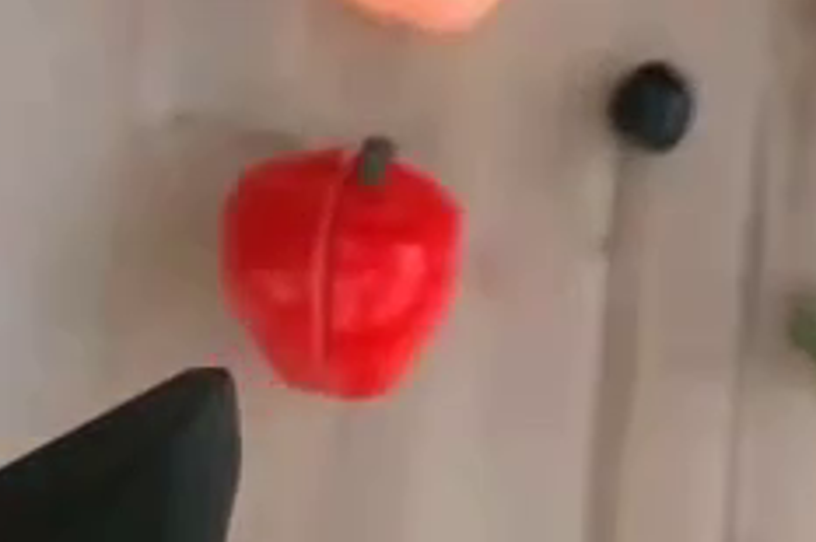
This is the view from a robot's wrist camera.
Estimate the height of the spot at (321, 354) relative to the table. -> Its height is 3.8 cm.
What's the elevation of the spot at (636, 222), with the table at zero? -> Its height is 0.0 cm.
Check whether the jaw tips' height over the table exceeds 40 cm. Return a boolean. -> False
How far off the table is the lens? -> The camera is at 31.1 cm.
